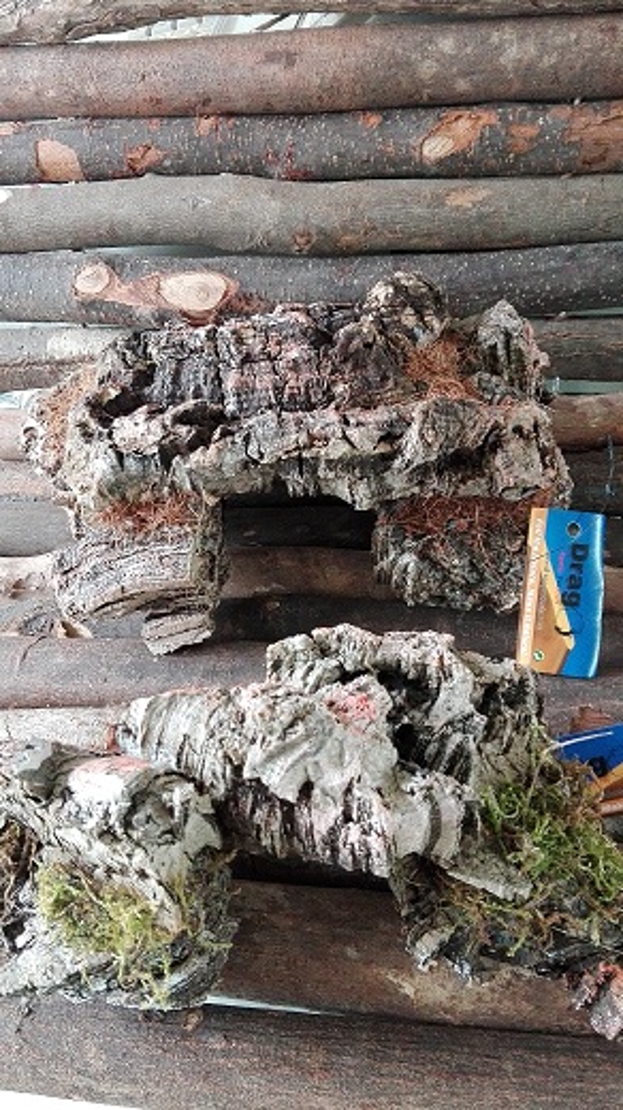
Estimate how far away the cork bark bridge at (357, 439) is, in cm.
51.9
